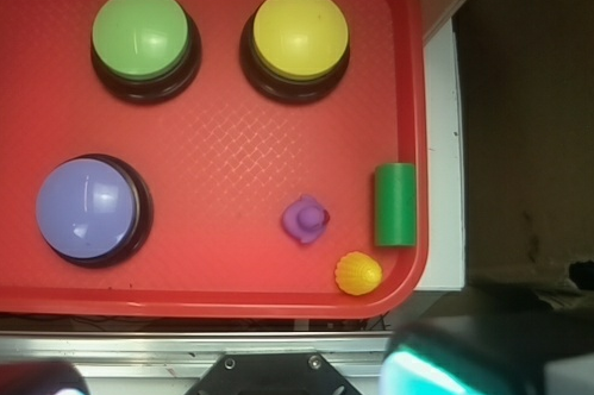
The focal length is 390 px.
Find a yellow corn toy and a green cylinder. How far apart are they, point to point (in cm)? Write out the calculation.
Yellow corn toy: pixel (358, 273), depth ≈ 28.8 cm
Green cylinder: pixel (395, 205), depth ≈ 28.5 cm
Gap across the image ≈ 5.6 cm
Depth gap = 28.8 − 28.5 = 0.3 cm
Straight-line distance = √(gap across the image² + depth gap²) = √(5.6² + 0.3²) = 5.6 cm
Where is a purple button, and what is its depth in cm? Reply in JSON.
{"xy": [89, 209], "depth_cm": 27.4}
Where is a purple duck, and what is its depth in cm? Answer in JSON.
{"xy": [304, 217], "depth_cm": 28.6}
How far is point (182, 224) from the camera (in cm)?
30.5
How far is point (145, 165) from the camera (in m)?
0.307
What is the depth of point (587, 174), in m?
0.271
